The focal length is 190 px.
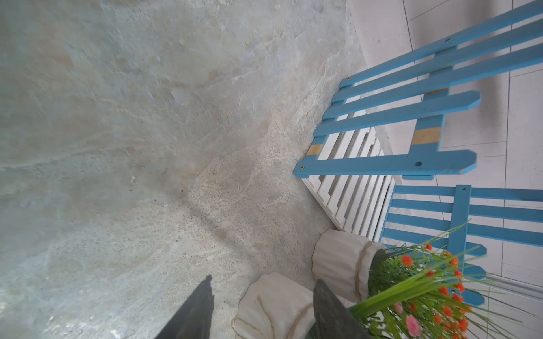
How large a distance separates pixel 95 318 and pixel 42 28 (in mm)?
180

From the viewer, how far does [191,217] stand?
0.173 metres

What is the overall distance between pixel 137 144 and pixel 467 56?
32.5cm

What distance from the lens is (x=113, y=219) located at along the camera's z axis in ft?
0.454

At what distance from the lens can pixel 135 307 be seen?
0.147m

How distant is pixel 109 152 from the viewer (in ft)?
0.446

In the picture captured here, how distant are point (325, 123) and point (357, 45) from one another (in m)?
0.212

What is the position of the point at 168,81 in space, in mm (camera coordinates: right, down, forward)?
(-82, -73, 160)

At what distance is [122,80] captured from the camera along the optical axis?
0.140m

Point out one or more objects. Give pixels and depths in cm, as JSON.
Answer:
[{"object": "white ribbed pot", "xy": [273, 308], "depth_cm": 17.8}]

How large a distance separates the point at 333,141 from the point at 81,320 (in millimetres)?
312

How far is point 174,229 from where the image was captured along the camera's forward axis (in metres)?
0.165

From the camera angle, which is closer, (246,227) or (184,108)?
(184,108)

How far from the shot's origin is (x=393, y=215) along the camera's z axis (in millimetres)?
431

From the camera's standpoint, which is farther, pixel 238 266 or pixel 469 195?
pixel 469 195

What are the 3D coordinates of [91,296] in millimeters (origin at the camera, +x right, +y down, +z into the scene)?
(-121, 79, 131)

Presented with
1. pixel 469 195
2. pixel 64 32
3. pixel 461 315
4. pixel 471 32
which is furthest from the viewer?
pixel 469 195

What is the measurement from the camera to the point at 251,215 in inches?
8.45
